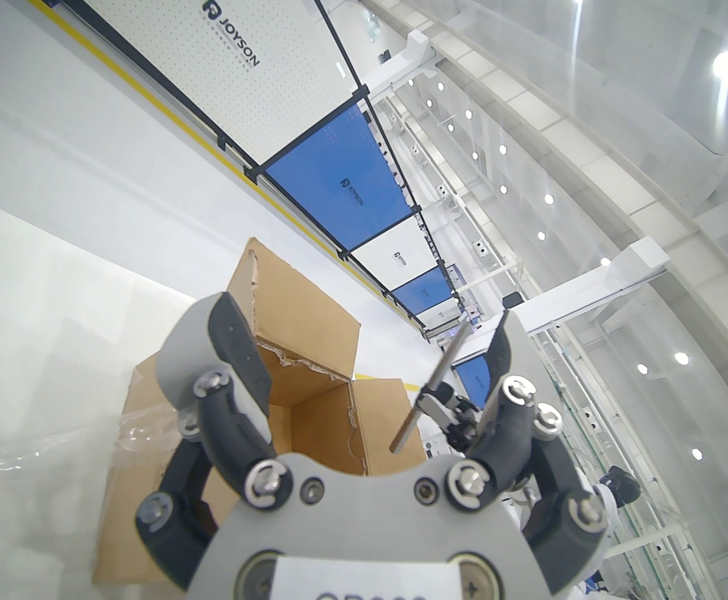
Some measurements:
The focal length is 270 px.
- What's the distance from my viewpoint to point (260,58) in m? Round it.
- About 1.6 m
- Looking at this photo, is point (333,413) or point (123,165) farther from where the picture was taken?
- Point (123,165)
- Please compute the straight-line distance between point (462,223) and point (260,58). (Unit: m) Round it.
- About 8.3 m
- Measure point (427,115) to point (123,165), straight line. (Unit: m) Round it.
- About 11.8 m
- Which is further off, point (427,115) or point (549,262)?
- Point (427,115)
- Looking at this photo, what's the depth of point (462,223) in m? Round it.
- About 9.0 m
